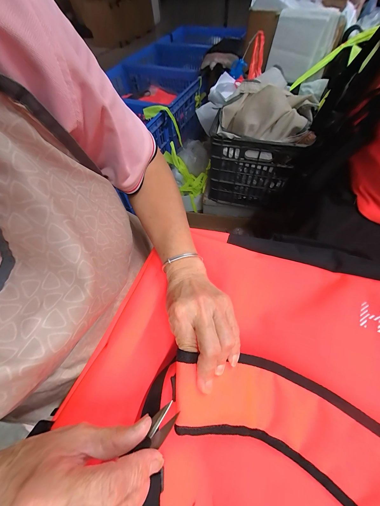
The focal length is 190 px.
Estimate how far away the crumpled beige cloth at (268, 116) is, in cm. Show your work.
Endpoints: (223, 106), (309, 126)
True size ≈ 29.2 cm
Size in the image = √((309 - 223)² + (126 - 106)²) = 88 px
Distance from the camera = focal length × true size / size in the image = 190 × 29.2 / 88 = 63.0 cm
